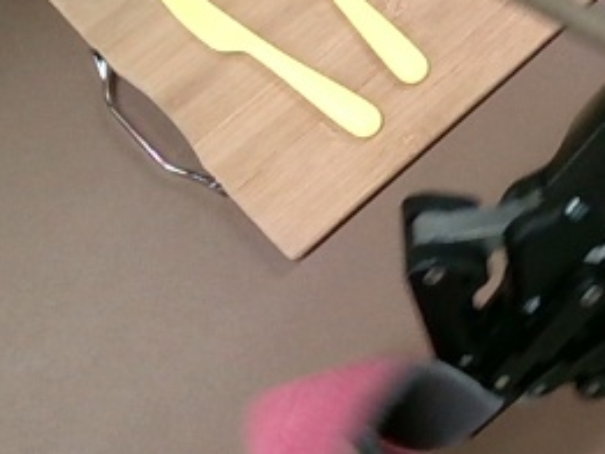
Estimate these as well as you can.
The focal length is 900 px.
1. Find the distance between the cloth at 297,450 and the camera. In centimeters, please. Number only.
21.1
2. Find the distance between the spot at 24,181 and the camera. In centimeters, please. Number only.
57.6
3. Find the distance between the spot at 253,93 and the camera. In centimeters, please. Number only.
57.5
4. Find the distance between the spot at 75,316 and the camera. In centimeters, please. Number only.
56.5
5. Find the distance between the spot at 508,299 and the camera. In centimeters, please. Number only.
29.4
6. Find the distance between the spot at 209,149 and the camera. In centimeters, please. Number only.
57.1
